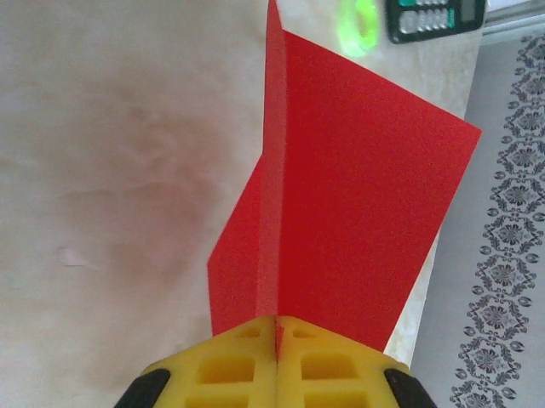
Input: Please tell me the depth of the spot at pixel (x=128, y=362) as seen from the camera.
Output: The depth is 15.7 cm.
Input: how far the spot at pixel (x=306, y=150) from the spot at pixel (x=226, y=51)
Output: My estimate is 9.9 cm.
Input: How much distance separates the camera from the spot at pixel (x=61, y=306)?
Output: About 13.4 cm from the camera.
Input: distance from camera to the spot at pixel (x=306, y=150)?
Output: 11.2 cm from the camera.
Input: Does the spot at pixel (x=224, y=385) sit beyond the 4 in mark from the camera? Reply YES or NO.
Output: NO
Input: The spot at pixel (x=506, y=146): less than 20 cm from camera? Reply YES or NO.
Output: NO
